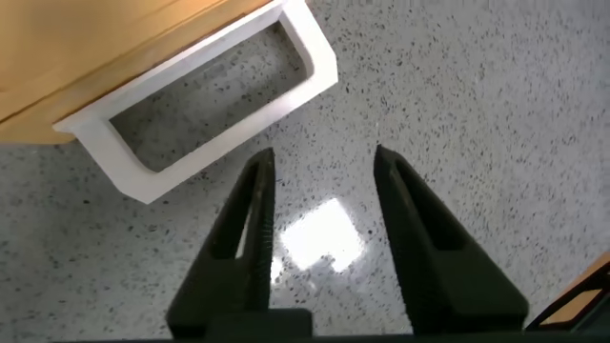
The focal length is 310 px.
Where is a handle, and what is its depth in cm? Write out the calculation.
Location: (143, 184)
Endpoints: (99, 165), (324, 37)
Apparent size = sqrt((324 - 99)^2 + (165 - 37)^2) = 259 px
Physical size ≈ 14.4 cm
Distance from the camera = focal length * physical size / apparent size = 310 * 14.4 / 259 = 17.2 cm
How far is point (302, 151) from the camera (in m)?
0.228
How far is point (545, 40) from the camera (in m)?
0.276
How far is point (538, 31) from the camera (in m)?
0.273
